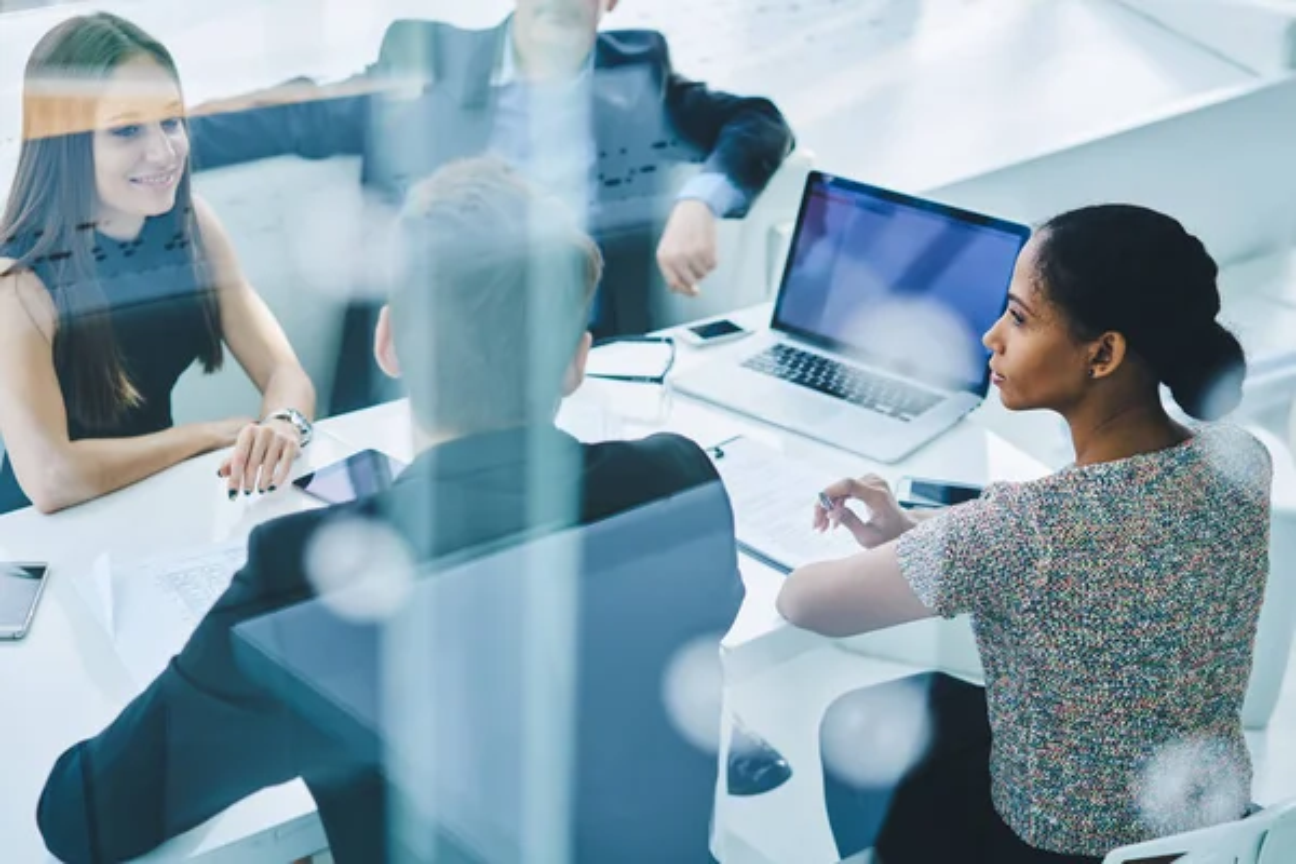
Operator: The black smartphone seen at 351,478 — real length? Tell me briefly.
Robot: 13 centimetres or so.
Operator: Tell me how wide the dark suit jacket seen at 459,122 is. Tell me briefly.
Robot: Around 48 centimetres across.
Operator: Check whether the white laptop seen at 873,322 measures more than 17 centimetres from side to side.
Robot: yes
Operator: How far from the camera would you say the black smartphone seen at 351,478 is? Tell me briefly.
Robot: Roughly 280 centimetres from the viewpoint.
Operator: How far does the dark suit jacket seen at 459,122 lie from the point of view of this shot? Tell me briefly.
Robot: 340 centimetres or so.
